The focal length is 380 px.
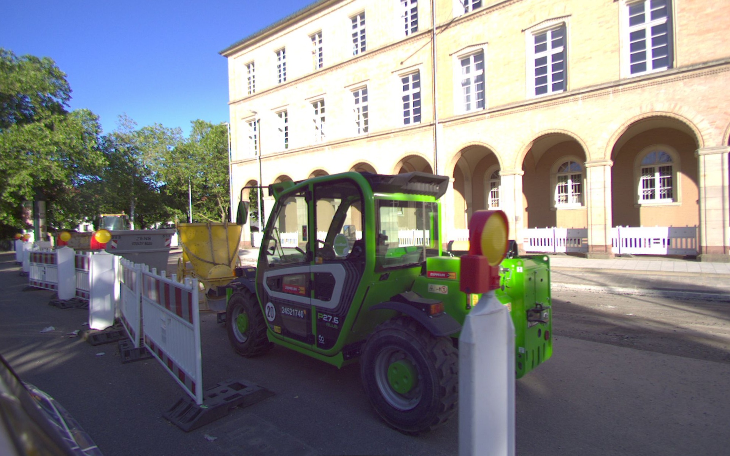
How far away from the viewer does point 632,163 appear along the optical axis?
1528cm

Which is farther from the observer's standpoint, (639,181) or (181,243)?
(639,181)

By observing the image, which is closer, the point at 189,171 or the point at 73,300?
the point at 73,300

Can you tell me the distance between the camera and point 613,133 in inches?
515

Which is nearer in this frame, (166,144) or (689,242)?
(689,242)

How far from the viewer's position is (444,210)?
140 inches

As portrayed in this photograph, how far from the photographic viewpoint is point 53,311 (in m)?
7.45

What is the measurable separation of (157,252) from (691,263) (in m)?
16.4

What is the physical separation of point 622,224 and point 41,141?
112 ft

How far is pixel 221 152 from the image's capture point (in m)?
45.1

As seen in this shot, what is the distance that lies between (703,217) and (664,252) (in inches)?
68.6

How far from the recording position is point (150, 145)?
42179 mm

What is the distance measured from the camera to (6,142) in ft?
89.8

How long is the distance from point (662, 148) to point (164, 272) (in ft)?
62.6

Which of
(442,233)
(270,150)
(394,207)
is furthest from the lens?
(270,150)

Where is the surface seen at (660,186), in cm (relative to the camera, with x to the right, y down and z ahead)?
(1357, -175, 1710)

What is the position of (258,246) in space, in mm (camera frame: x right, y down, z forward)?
(-1069, 208, 4032)

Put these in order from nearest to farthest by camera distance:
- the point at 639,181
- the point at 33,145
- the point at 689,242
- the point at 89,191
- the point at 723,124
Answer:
the point at 723,124, the point at 689,242, the point at 639,181, the point at 33,145, the point at 89,191

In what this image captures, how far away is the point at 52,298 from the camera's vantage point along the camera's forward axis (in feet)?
28.8

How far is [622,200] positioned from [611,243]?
3.43 meters

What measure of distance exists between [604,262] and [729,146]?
466 centimetres

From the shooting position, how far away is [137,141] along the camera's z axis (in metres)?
40.5

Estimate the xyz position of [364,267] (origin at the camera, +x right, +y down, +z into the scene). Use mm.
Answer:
(60, 443, 4234)
